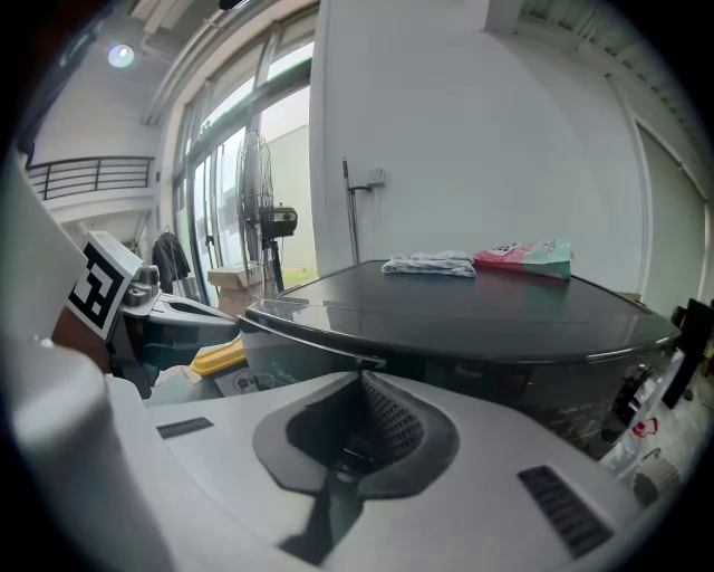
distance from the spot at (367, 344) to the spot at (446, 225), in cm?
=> 81.6 centimeters
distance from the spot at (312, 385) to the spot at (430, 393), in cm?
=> 6.0 centimeters
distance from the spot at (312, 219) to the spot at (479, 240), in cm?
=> 91.5 centimeters
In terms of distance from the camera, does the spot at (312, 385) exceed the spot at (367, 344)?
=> no
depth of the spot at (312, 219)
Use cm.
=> 95.1 centimeters
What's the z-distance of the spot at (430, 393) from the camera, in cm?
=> 6.8 centimeters
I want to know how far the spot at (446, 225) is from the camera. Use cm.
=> 73.5 centimeters
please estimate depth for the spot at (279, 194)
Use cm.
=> 133.4 centimeters
